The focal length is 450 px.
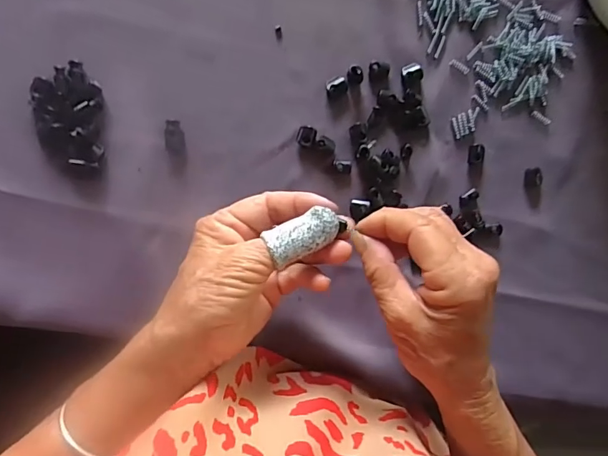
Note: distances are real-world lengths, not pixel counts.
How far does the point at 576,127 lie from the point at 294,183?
0.222 meters

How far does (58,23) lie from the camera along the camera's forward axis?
0.319 metres

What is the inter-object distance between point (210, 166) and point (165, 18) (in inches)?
4.00

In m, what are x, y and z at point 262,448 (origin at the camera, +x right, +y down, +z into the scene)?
(-0.022, 0.119, 0.238)

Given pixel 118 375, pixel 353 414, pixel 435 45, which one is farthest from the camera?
pixel 435 45

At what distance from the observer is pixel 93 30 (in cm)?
31.9

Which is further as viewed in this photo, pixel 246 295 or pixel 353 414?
pixel 353 414

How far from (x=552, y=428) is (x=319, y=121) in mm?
1011

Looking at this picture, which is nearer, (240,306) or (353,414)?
(240,306)

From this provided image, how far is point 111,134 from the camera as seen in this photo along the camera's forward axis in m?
0.324

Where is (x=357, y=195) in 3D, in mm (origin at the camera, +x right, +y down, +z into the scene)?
(40, -24, 336)

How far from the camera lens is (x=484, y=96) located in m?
0.339

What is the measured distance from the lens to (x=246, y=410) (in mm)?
271

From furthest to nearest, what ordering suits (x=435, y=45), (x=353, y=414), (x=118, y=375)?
(x=435, y=45)
(x=353, y=414)
(x=118, y=375)

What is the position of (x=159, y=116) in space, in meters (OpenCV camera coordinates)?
(-0.099, -0.076, 0.323)

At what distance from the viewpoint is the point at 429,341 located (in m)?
0.238

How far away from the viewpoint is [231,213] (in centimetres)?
28.3

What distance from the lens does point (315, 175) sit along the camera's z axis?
1.106ft

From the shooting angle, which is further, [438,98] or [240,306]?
[438,98]

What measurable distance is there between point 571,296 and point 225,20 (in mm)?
330

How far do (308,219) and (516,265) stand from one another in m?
0.186

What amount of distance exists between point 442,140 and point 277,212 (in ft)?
0.478

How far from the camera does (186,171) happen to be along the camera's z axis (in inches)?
13.04
